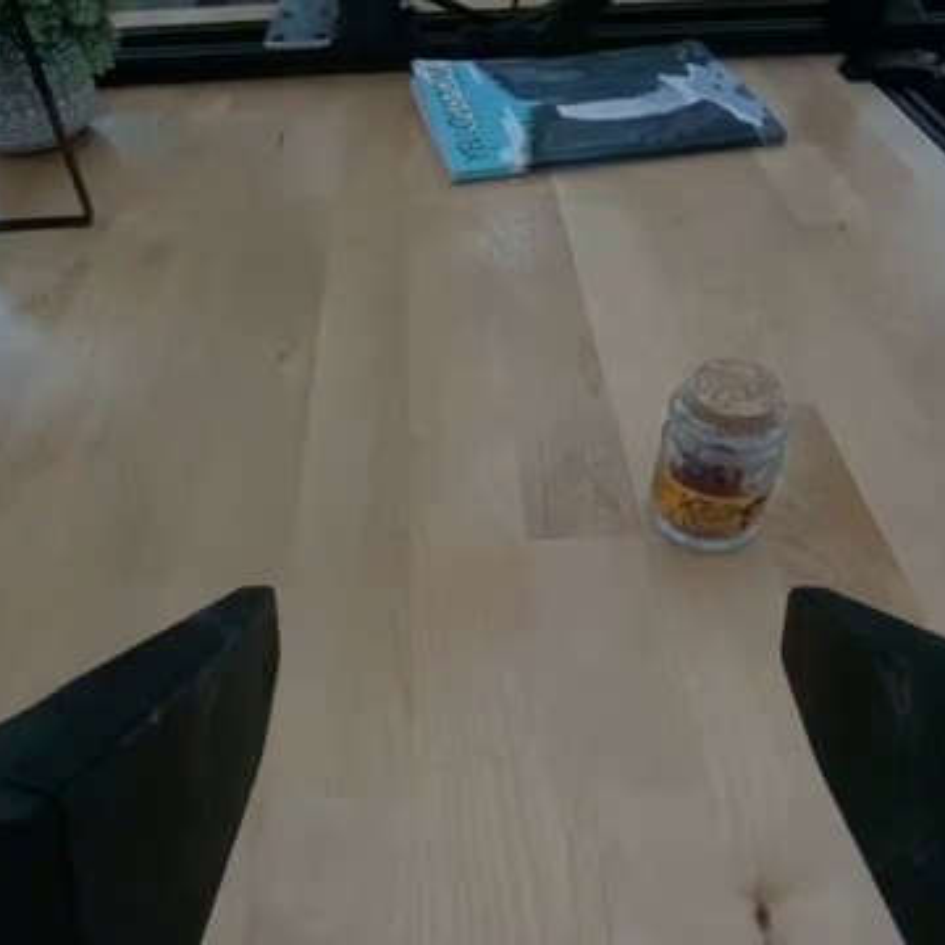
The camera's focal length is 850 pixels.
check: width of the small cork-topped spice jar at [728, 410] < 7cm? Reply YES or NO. YES
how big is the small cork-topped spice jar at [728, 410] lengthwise That's around 6.6cm.
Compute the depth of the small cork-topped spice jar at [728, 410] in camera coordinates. About 26.7cm from the camera.
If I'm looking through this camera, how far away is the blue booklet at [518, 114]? Somewhere near 55.1cm.
